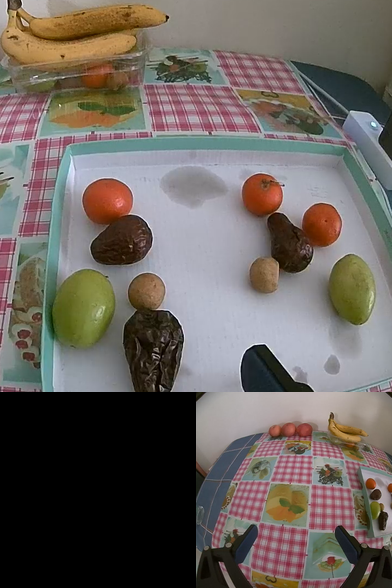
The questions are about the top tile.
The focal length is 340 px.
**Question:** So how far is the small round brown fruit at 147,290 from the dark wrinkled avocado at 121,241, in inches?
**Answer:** Looks like 1.5in.

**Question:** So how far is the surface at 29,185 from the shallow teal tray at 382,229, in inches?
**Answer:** Looks like 13.4in.

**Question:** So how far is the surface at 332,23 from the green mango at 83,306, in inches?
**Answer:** Looks like 24.2in.

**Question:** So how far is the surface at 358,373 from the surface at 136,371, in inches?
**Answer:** Looks like 6.8in.

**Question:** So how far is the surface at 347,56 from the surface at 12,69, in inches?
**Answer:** Looks like 22.7in.

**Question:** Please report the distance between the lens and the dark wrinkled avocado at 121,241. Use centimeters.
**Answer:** About 22.4cm from the camera.

